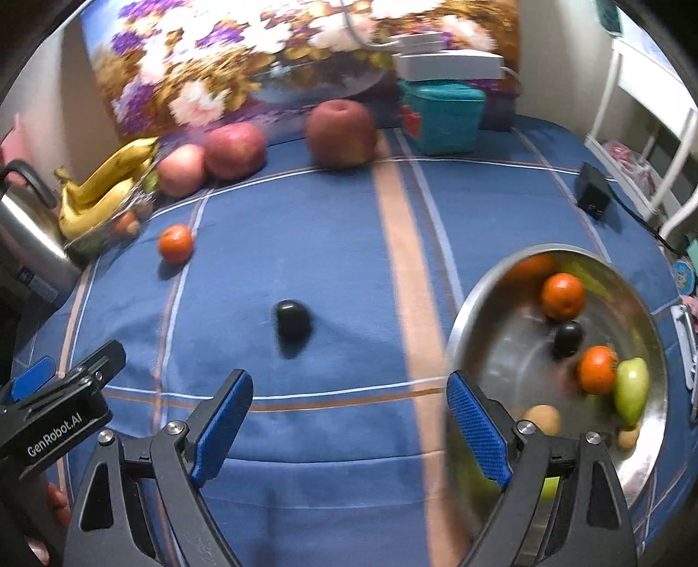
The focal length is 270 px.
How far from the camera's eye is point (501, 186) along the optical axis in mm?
231

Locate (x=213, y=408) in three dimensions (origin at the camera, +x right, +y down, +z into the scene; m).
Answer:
(-0.048, 0.039, 0.081)

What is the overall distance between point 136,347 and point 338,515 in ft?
0.732

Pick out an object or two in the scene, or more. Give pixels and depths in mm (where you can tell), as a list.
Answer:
- small black fruit [292, 318]: 170 mm
- black adapter [591, 196]
- steel bowl [462, 323]: 142 mm
- teal box [442, 116]: 216 mm

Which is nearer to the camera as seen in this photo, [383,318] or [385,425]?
[385,425]

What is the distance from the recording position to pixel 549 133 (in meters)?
0.292

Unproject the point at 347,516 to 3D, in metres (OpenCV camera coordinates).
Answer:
(0.000, 0.134, 0.125)

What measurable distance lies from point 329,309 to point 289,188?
0.476ft

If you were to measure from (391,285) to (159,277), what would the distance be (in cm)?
22.9

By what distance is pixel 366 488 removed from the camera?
0.437 feet

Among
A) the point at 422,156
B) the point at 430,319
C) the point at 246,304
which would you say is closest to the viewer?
the point at 430,319

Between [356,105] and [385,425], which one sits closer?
[385,425]

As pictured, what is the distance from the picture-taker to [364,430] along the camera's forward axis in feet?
0.494

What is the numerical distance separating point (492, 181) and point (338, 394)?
10.10 inches

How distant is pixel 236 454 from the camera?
148 mm

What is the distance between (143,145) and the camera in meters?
0.209

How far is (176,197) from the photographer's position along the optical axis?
281 millimetres

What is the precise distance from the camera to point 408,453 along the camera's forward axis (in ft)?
0.460
